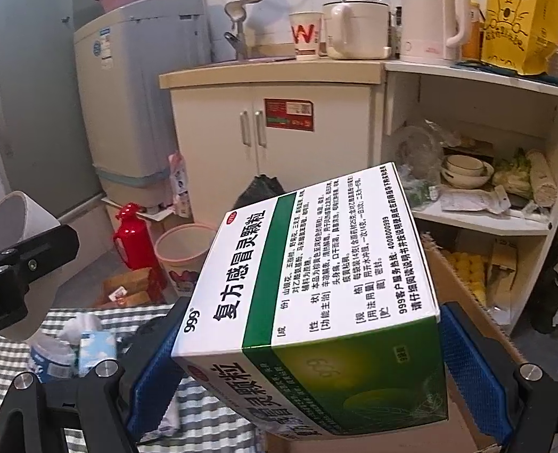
<question>Range to the spot at (391,379) in cm? Just the number.</question>
<answer>8.6</answer>
<question>Which of these two is further from the camera: the spot at (364,117), the spot at (275,221)?</question>
<answer>spot at (364,117)</answer>
<question>Compute the depth of the spot at (65,80) in camera coordinates. [cm] Just the number.</question>
<answer>112.0</answer>
